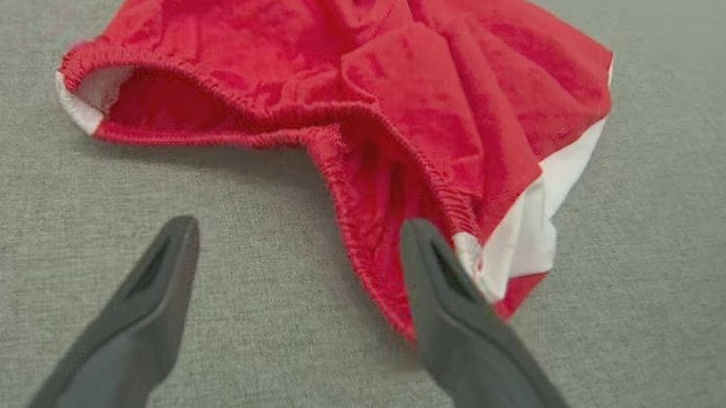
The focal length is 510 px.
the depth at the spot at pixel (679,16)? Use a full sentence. The z-distance from the camera to the spot at pixel (679,16) is 0.46 m.
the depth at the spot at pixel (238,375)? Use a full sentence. The z-distance from the camera to the spot at pixel (238,375) is 0.16 m.
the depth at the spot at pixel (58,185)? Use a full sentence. The z-distance from the camera to the spot at pixel (58,185) is 0.18 m.
